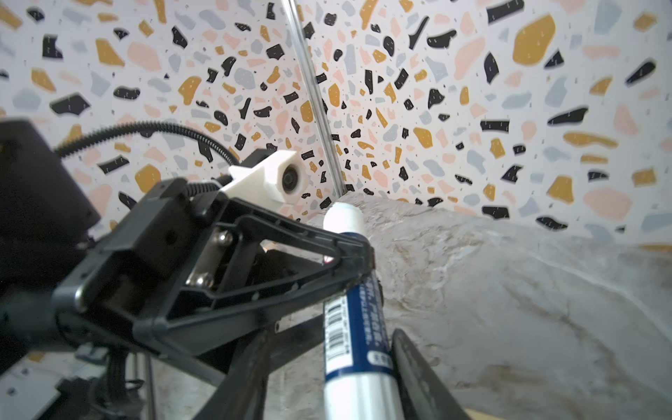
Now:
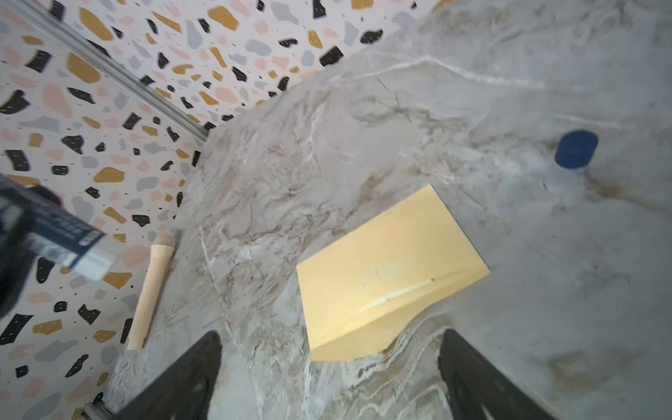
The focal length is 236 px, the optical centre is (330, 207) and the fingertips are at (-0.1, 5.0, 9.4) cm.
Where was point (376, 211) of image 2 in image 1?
[501, 412]
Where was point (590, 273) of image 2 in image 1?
out of view
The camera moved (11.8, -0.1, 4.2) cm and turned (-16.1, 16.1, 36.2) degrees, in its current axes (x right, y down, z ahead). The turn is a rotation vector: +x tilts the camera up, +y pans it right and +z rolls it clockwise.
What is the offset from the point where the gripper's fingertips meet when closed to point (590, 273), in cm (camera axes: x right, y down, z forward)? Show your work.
In image 1: out of view, so can't triangulate
Estimated depth ~ 19.2 cm
Right of the camera ~ 21.1 cm
Down from the camera ~ 5.0 cm
Offset = (right, down, depth) - fingertips = (21.1, 5.0, 19.2) - (-0.1, 5.0, 9.4) = (21.2, 0.0, 9.8) cm
Between the fingers? no
